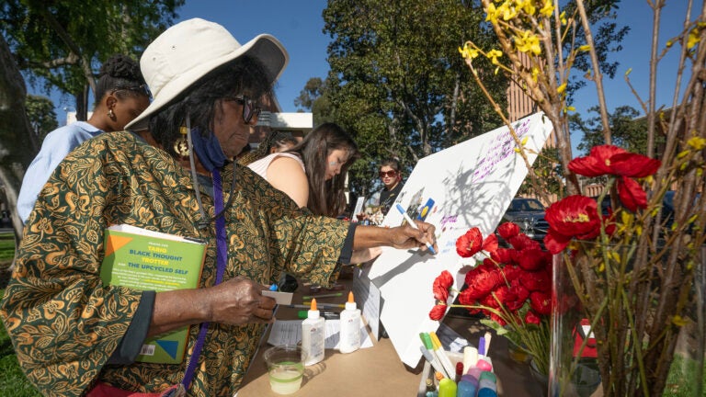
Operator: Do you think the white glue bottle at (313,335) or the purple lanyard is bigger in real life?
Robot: The purple lanyard
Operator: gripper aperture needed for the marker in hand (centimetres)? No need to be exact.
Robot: 1 cm
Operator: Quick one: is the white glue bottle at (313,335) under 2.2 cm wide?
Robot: Nope
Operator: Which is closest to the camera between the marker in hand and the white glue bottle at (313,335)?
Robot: The white glue bottle
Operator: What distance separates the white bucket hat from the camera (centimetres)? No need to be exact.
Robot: 93 cm
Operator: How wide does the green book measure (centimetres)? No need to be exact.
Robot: 16 cm
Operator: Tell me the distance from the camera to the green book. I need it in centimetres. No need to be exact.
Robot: 76 cm
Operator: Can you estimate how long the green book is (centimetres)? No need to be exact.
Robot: 23 cm
